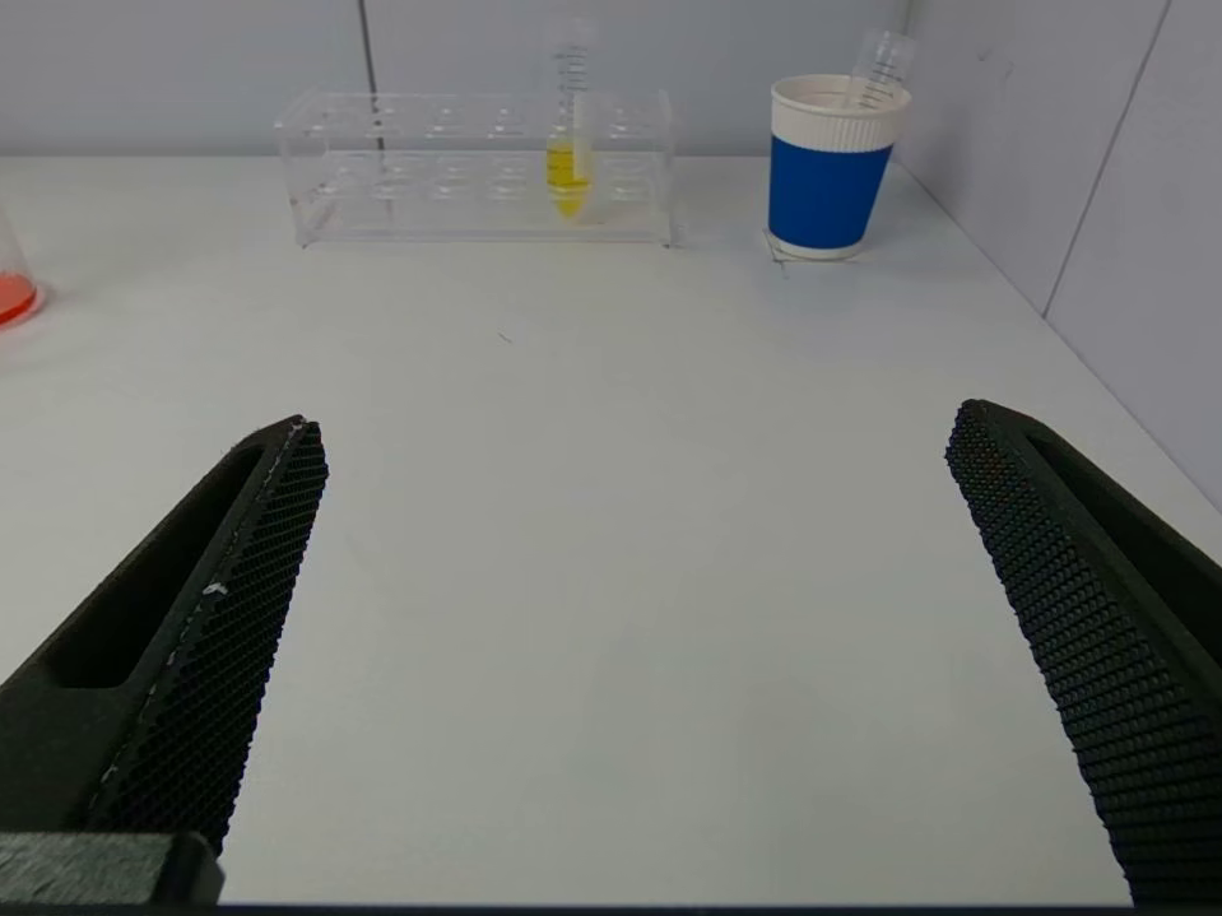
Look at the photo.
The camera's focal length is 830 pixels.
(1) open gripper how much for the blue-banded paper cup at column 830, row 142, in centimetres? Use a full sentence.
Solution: The true width of the blue-banded paper cup at column 830, row 142 is 6.3 centimetres.
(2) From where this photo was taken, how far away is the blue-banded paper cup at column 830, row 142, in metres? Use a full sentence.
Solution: The depth of the blue-banded paper cup at column 830, row 142 is 0.454 metres.
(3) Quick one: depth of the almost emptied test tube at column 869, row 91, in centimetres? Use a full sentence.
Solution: The estimated depth of the almost emptied test tube at column 869, row 91 from the camera is 48.7 centimetres.
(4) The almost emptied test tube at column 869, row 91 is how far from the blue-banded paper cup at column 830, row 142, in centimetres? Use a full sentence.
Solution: The blue-banded paper cup at column 830, row 142 and the almost emptied test tube at column 869, row 91 are 6.4 centimetres apart.
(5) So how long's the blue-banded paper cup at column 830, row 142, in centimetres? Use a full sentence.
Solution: End to end, the blue-banded paper cup at column 830, row 142 spans about 10.9 centimetres.
